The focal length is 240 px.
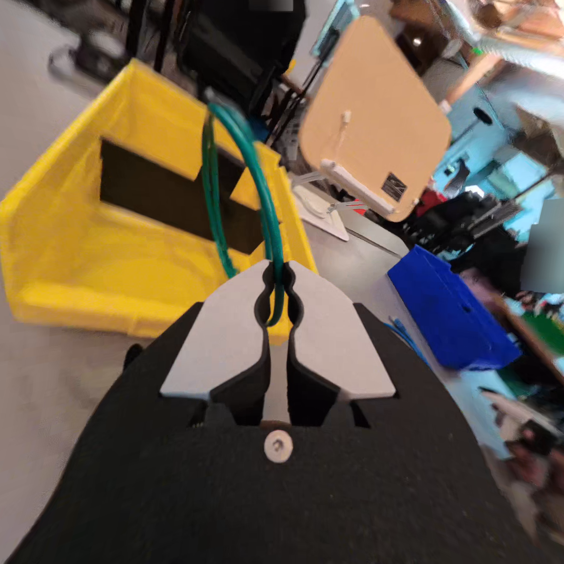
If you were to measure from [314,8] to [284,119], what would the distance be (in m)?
3.280

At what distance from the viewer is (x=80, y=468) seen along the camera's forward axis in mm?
49

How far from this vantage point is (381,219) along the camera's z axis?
12.345 ft

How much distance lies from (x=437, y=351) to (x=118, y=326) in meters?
0.586

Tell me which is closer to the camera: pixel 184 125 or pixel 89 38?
pixel 184 125

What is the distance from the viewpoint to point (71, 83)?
356 mm

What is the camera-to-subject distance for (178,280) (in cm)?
26.1

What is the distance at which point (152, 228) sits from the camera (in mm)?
280

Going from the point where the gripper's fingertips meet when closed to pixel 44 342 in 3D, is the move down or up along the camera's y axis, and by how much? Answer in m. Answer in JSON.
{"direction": "down", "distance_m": 0.054}

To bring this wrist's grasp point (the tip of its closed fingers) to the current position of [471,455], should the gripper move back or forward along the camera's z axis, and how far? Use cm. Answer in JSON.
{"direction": "back", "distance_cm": 9.2}

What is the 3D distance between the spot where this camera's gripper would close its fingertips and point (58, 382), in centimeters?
17.3

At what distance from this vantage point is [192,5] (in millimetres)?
1230

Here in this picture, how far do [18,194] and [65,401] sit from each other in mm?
132

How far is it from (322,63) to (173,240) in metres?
1.968

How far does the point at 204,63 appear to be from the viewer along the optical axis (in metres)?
1.425

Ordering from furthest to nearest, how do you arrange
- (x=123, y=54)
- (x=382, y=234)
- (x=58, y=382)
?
(x=382, y=234) → (x=123, y=54) → (x=58, y=382)

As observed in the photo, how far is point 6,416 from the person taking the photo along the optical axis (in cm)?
14.2

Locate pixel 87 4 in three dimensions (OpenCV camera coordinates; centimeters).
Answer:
(-168.6, -240.3, 204.7)

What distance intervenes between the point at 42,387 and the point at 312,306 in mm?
193

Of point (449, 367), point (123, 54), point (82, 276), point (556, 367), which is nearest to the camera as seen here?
point (82, 276)

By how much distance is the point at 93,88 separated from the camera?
37.7cm

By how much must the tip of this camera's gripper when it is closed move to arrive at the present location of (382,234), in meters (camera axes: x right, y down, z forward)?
(0.378, -0.168, 0.741)

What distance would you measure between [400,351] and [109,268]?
0.831 ft

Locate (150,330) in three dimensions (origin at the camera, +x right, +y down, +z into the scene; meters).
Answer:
(-0.103, 0.038, 0.186)

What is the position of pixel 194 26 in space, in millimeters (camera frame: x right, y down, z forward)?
(-475, -1384, 1282)

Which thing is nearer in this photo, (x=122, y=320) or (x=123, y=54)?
(x=122, y=320)
